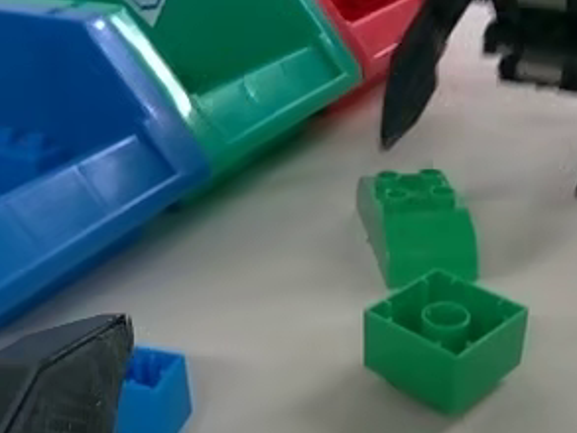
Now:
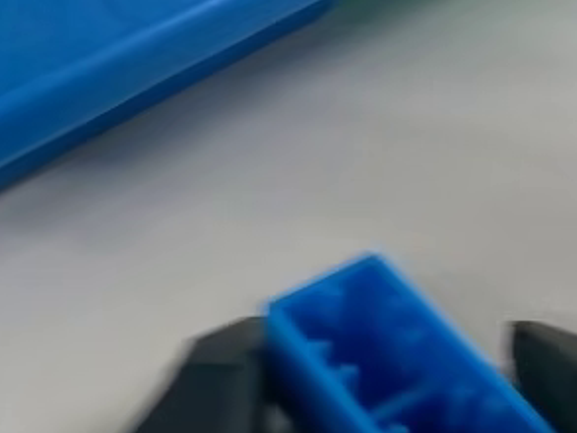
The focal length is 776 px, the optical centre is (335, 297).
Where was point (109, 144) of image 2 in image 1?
[26, 324]
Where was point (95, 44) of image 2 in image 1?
[27, 261]
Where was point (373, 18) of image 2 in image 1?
[170, 236]
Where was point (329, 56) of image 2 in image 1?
[148, 259]
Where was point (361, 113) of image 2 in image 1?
[172, 284]
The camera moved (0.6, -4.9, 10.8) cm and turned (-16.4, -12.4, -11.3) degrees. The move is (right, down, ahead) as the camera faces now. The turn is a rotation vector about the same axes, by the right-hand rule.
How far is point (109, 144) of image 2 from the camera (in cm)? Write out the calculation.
Same point in image 1: (26, 324)
Lens distortion: small
With the camera's turn undone = (26, 324) rotated by (16.4, 12.4, 11.3) degrees = (222, 59)
Parallax in x = 222 - 109 = 113 px
Pixels from centre = 222 - 335 = -113 px
Depth = (focal length * move right - pixels from centre * move ahead) / parallax = (776 * 0.6 - (-113) * 10.8) / 113 = (465.6 - (-1220.4)) / 113 = 1686 / 113 = 14.9 cm
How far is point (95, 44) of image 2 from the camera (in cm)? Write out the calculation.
Same point in image 1: (27, 261)
Lens distortion: small
With the camera's turn undone = (27, 261) rotated by (16.4, 12.4, 11.3) degrees = (230, -6)
Parallax in x = 230 - 95 = 135 px
Pixels from centre = 230 - 335 = -105 px
Depth = (focal length * move right - pixels from centre * move ahead) / parallax = (776 * 0.6 - (-105) * 10.8) / 135 = (465.6 - (-1134)) / 135 = 1599.6 / 135 = 11.8 cm
